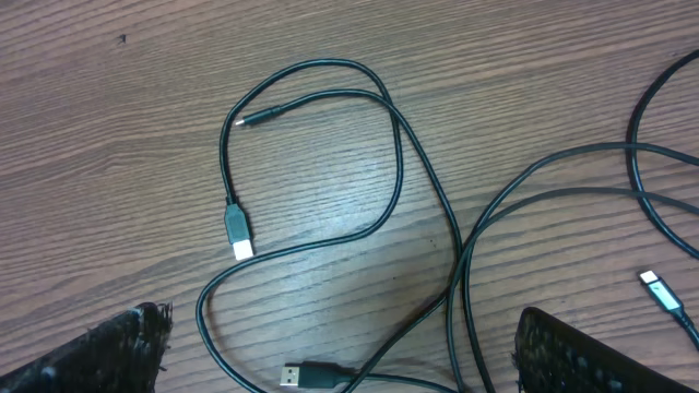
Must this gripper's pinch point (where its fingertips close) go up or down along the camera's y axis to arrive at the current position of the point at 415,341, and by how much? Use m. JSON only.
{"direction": "down", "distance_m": 0.067}

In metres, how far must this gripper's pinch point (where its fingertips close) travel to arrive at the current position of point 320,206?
0.173

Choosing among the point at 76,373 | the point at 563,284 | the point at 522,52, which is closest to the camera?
the point at 76,373

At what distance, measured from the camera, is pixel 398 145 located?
10.39 inches

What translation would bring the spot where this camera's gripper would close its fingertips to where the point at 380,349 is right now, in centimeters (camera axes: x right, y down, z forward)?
(2.4, 7.2, 14.8)

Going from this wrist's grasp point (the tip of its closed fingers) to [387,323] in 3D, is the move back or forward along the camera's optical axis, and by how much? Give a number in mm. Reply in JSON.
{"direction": "forward", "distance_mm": 155}

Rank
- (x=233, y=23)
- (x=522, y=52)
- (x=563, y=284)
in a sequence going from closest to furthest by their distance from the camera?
(x=563, y=284), (x=522, y=52), (x=233, y=23)

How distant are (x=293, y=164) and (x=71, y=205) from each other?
185 mm

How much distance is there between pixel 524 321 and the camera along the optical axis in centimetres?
9.1

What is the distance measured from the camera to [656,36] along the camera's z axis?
258 millimetres

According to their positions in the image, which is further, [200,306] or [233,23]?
[233,23]

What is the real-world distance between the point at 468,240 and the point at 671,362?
0.490 feet

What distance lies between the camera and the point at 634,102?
0.833 feet

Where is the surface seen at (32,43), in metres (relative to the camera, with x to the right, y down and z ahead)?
(-0.275, -0.133, 0.308)

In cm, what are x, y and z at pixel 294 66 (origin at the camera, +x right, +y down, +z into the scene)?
(-4.1, -10.2, 28.0)

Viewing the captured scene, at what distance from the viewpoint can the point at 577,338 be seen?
7.3cm

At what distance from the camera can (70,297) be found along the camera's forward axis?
274mm

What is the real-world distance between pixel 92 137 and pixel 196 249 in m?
0.133

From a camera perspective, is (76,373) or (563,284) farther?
(563,284)

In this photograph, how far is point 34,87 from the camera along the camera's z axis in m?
0.302

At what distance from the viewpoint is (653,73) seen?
0.837 feet

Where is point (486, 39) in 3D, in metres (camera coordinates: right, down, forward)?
(0.107, -0.119, 0.270)

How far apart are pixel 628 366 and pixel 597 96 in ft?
0.843

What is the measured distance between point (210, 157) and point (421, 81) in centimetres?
17.4

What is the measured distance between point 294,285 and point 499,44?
0.783 feet

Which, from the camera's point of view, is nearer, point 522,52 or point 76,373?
point 76,373

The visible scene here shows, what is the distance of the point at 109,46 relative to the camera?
0.300 metres
